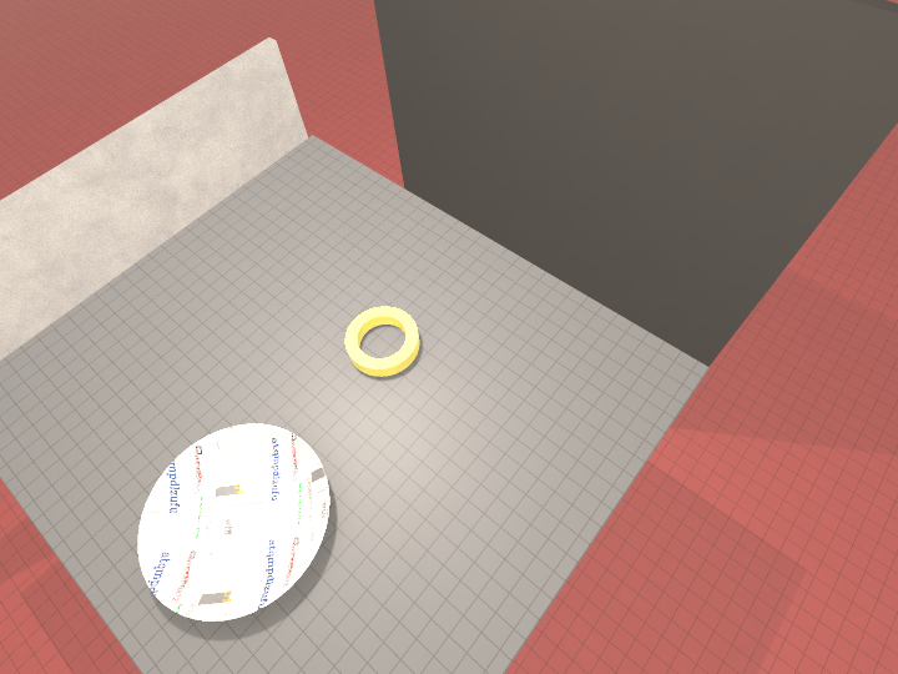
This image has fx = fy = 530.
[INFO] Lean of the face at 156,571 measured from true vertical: 49°
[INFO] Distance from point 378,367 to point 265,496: 23.4 centimetres
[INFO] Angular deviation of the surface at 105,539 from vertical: 90°
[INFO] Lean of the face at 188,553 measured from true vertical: 90°
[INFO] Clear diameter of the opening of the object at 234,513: 24.1 centimetres
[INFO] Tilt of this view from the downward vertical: 31°
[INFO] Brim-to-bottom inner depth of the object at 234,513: 2.6 centimetres
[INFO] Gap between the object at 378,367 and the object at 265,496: 13.6 centimetres
